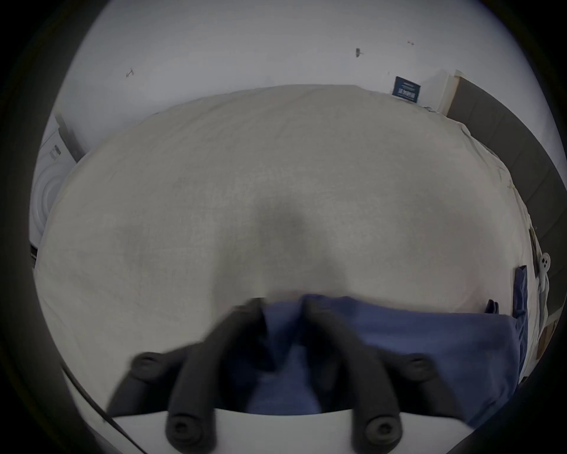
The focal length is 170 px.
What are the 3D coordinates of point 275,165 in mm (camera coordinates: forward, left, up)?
(184, 10, 71)

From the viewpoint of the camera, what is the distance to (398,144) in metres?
0.22

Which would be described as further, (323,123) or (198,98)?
(198,98)

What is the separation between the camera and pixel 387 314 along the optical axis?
0.10 m

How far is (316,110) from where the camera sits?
0.28 meters

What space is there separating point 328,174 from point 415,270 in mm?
132

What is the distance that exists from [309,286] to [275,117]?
28.6 cm

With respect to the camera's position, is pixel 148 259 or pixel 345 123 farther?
pixel 345 123

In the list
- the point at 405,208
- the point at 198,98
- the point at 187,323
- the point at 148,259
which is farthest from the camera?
the point at 198,98

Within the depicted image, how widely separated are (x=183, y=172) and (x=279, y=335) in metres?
0.21

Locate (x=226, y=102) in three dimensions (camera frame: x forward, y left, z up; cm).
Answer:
(35.2, 15.4, 33.8)

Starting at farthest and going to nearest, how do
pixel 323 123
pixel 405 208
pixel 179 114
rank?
1. pixel 179 114
2. pixel 323 123
3. pixel 405 208

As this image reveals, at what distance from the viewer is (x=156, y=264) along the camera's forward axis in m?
0.12

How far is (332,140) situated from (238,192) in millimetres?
156

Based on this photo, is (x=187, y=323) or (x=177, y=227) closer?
(x=187, y=323)

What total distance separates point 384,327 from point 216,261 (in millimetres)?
140

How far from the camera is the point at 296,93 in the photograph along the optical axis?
37.0 cm

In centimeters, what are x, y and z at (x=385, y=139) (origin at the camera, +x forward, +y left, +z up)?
(22.8, -17.5, 15.1)

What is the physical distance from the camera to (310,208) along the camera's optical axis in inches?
5.94

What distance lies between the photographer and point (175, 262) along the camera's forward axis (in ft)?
0.41

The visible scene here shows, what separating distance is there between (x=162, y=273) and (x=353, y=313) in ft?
0.52

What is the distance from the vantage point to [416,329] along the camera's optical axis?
89 mm

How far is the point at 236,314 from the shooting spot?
0.08 m
